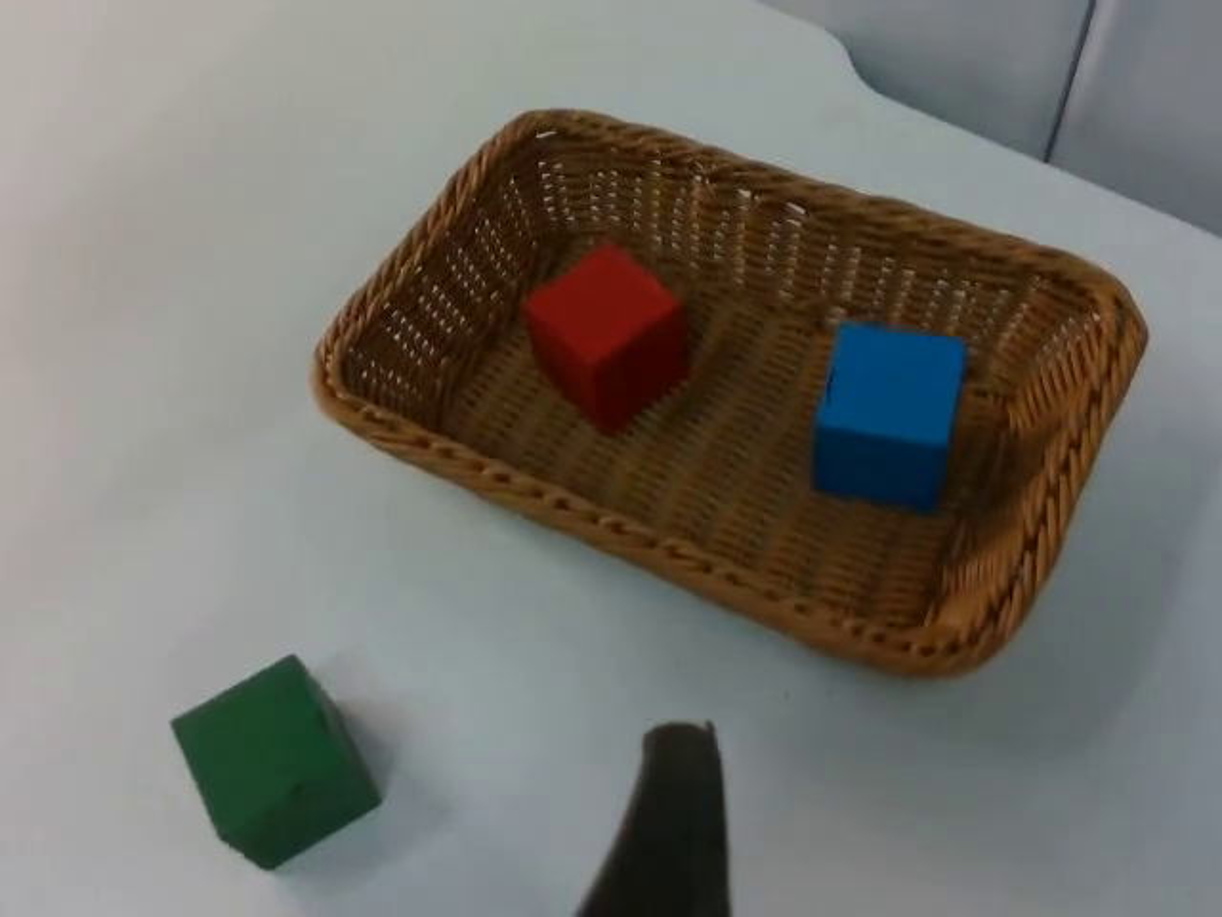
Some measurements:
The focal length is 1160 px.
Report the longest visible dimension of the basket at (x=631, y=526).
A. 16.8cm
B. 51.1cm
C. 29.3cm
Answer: C
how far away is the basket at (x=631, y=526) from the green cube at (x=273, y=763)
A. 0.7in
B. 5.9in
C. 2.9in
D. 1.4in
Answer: B
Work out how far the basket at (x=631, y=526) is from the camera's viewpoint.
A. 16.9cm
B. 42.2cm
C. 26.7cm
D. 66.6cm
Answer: B
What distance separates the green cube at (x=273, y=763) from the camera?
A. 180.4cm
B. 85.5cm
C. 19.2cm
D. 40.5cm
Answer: D
